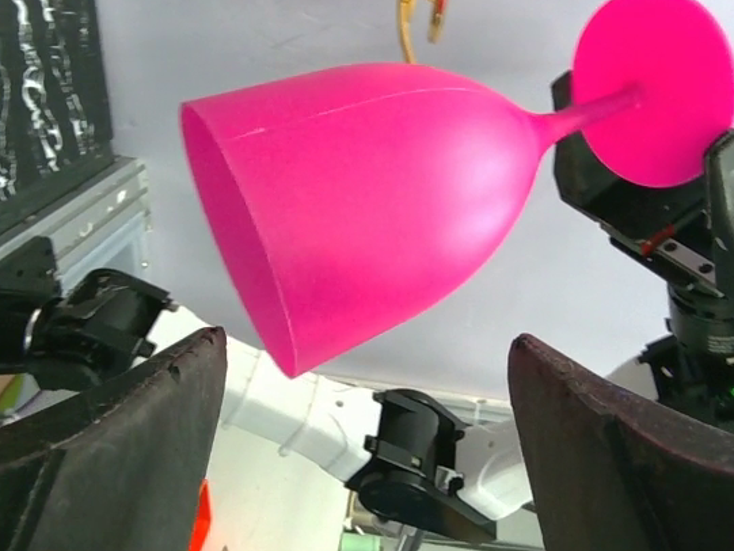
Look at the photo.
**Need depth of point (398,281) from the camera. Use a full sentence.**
Along the camera's viewing axis, point (398,281) is 16.1 cm out.

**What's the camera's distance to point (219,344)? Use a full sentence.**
The distance between the lens and point (219,344) is 14.5 cm.

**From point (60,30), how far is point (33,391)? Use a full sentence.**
Point (33,391) lies at a distance from point (60,30) of about 33.1 cm.

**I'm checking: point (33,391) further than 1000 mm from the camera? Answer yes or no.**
No

